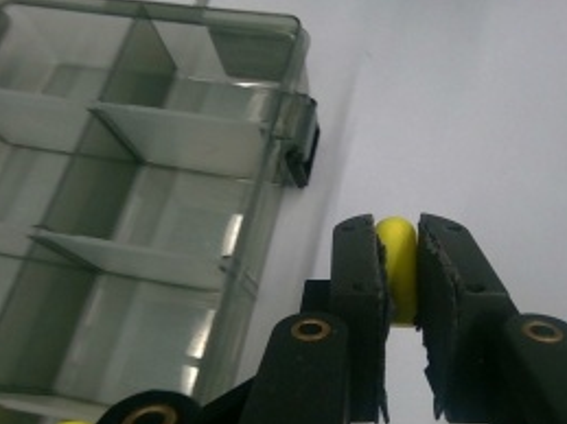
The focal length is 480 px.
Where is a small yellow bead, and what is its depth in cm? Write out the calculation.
Pixel: (395, 261)
Edge pixels: (393, 216), (412, 324)
Apparent size = √((412 - 393)² + (324 - 216)²) = 110 px
Real size ≈ 2.2 cm
Distance from the camera = focal length × real size / apparent size = 480 × 2.2 / 110 = 9.6 cm
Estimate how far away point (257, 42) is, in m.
0.188
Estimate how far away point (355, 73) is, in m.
0.219
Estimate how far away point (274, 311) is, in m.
0.179
